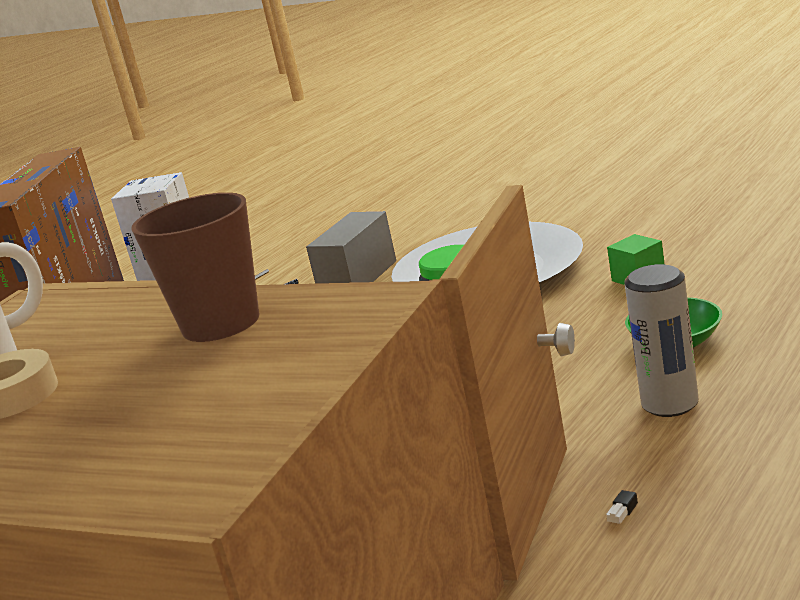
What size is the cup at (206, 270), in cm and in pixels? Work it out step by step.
True size ≈ 10.4 cm
Edge pixels: (183, 199), (229, 336)
Apparent size = √((229 - 183)² + (336 - 199)²) = 145 px
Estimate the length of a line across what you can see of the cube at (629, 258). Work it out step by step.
True size ≈ 6.6 cm
Edge pixels: (610, 268), (661, 243)
Apparent size = √((661 - 610)² + (268 - 243)²) = 57 px
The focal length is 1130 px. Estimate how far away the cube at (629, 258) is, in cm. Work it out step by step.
Distance from the camera = focal length × true size / apparent size = 1130 × 6.6 / 57 = 130.8 cm
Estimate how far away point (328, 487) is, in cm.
62.6
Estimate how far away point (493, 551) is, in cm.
85.1
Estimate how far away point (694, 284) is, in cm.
129.2
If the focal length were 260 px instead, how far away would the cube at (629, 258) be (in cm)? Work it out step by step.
Distance from the camera = focal length × true size / apparent size = 260 × 6.6 / 57 = 30.1 cm
